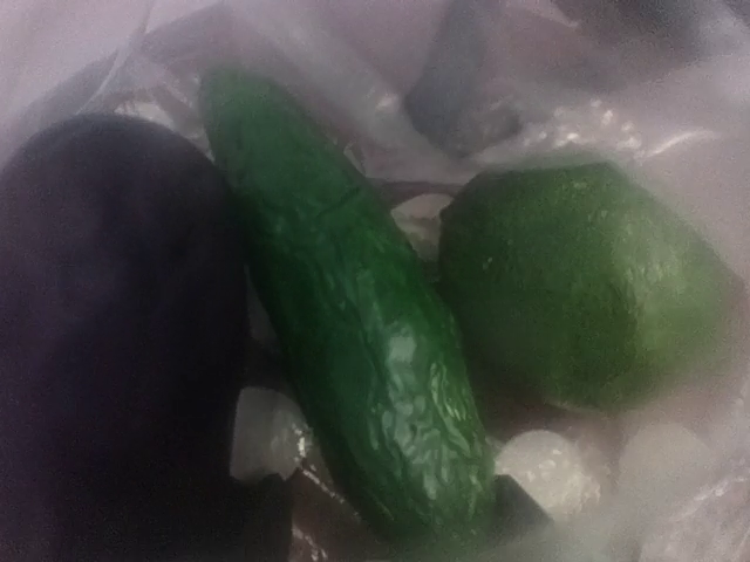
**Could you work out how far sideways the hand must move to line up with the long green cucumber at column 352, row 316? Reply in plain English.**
0.7 centimeters to the left, more or less.

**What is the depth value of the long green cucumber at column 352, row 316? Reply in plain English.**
I'd say 7.3 centimeters.

